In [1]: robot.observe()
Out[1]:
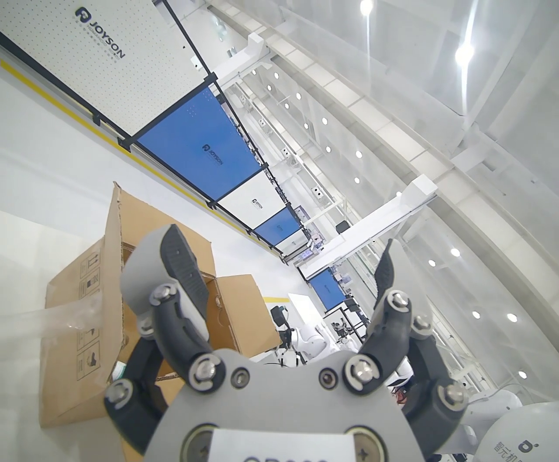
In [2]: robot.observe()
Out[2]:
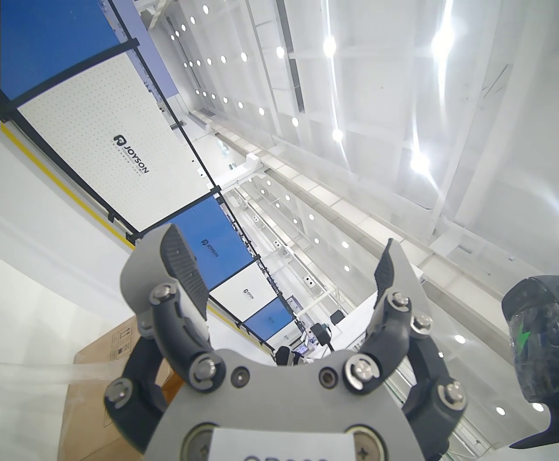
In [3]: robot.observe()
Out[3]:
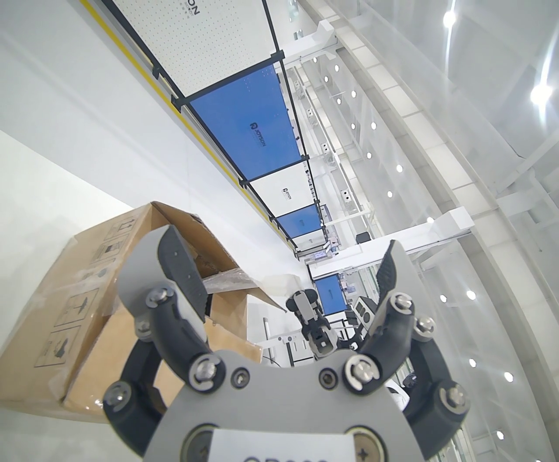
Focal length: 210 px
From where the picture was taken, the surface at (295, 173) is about 3.47 m away.
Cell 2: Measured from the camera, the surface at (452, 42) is 5.13 m away.
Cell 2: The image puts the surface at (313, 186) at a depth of 11.74 m.
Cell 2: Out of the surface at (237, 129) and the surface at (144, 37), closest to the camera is the surface at (144, 37).
